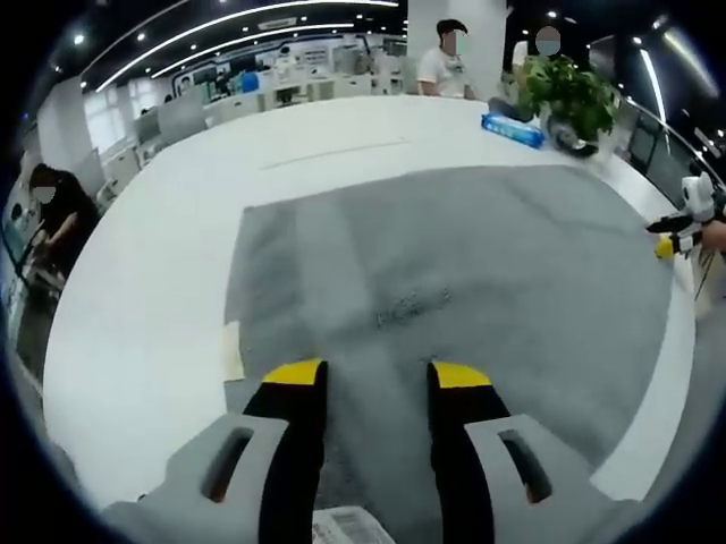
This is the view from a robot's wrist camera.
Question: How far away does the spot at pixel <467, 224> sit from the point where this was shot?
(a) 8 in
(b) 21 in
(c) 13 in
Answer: (a)

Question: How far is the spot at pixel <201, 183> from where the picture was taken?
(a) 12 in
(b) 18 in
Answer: (a)

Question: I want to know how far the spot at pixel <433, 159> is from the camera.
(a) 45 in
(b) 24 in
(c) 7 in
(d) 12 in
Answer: (d)

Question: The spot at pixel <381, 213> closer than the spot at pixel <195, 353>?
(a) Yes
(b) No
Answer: (b)

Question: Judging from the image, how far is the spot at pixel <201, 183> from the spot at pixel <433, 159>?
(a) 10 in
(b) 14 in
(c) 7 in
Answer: (b)

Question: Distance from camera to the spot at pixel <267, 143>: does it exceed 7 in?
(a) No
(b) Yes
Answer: (b)

